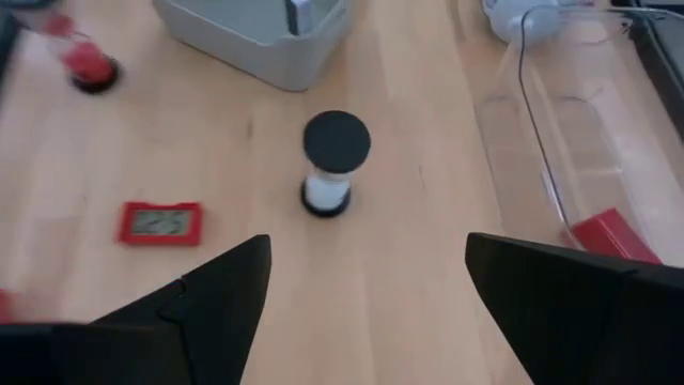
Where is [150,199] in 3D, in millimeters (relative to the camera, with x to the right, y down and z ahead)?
(-168, 7, 305)

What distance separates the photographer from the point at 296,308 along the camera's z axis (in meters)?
0.282

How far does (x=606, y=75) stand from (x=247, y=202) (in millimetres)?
447

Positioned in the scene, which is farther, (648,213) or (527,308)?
(648,213)

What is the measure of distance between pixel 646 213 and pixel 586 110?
12.6 centimetres

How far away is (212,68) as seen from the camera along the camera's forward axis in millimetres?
364

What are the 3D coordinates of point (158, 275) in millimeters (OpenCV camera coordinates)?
(-149, 68, 282)

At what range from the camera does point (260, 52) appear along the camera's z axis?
12.65 inches

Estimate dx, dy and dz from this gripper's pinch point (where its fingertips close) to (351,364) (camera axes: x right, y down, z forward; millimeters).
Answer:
(-2, 116, 162)

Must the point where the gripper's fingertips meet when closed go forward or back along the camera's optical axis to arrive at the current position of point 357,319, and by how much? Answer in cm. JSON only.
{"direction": "forward", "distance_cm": 17.5}

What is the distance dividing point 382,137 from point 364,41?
5.07 inches

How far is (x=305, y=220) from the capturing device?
1.021 ft

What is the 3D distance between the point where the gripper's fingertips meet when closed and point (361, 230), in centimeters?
20.5

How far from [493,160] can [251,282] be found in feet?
1.069

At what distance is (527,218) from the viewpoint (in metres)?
0.334

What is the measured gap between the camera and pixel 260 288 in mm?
95

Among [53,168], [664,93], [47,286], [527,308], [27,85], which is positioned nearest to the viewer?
[527,308]

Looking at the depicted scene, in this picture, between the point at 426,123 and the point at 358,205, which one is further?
the point at 426,123

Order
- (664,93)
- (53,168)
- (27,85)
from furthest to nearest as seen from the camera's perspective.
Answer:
(664,93)
(27,85)
(53,168)

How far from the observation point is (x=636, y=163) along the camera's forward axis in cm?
37.2

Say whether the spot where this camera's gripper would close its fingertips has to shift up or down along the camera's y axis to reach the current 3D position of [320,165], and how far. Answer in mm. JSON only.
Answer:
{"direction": "up", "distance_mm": 36}

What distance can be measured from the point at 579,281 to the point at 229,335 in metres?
0.072

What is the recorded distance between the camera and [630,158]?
1.225 ft

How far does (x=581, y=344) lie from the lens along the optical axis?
0.210ft

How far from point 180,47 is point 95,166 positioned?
15.3cm

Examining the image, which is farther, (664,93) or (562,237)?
(664,93)

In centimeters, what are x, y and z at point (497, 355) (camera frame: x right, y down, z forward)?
(12.9, 13.5, 28.4)
